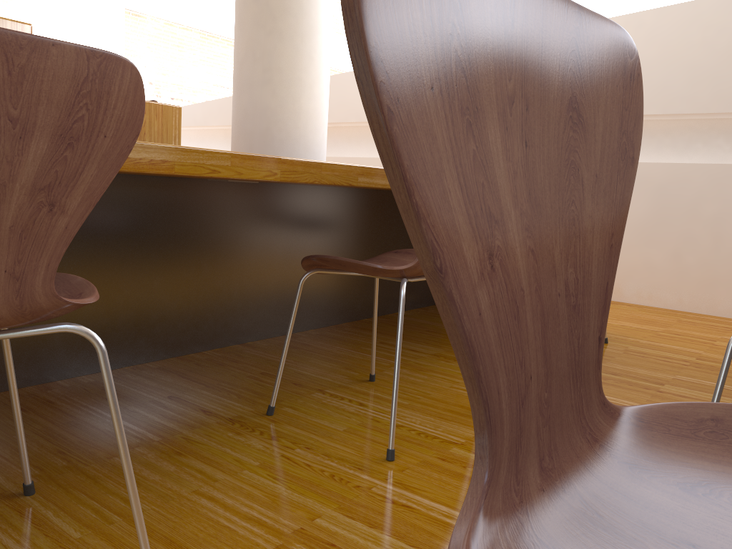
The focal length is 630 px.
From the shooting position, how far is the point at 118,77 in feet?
2.45

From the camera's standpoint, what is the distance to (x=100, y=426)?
1403 millimetres

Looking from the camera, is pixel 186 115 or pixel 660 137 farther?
pixel 186 115

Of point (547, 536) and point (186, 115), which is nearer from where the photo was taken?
point (547, 536)

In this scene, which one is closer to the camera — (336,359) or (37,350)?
(37,350)

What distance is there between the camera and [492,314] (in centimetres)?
33

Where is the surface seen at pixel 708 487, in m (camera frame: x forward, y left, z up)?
(0.42, -0.23, -0.14)

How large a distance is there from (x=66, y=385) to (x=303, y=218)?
1022mm

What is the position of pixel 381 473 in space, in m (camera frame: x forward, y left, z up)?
(1.25, -0.03, -0.39)

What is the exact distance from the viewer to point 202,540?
38.6 inches

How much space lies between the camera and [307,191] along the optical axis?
7.74 ft

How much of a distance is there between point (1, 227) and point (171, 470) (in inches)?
26.7

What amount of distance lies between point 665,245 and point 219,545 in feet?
10.4

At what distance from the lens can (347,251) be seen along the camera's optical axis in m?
2.59

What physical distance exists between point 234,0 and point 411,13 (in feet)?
19.6

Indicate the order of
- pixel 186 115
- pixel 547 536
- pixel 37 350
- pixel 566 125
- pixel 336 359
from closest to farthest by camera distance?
pixel 547 536 → pixel 566 125 → pixel 37 350 → pixel 336 359 → pixel 186 115

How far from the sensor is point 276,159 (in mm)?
1231

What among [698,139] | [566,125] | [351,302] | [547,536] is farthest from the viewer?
[698,139]

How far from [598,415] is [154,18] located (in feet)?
22.5

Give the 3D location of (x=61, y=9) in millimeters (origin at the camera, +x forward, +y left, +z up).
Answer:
(6167, 2966, 2576)

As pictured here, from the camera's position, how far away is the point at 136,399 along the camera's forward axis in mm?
1587

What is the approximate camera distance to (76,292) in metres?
0.87

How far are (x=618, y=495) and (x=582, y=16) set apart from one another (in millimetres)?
327
